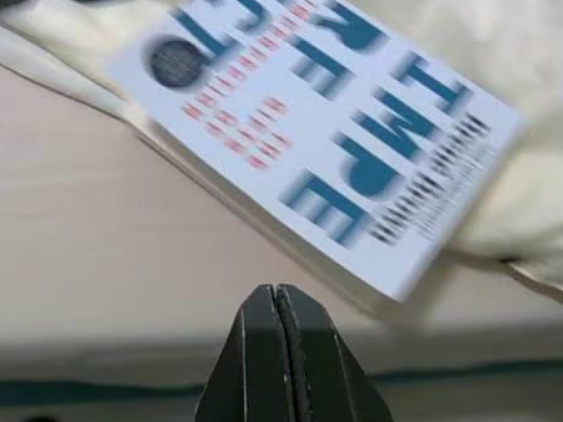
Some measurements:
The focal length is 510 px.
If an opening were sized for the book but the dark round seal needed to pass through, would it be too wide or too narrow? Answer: too wide
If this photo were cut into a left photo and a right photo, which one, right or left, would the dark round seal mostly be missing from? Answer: right
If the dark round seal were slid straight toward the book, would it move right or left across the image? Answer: right
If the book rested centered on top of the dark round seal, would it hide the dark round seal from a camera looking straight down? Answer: yes
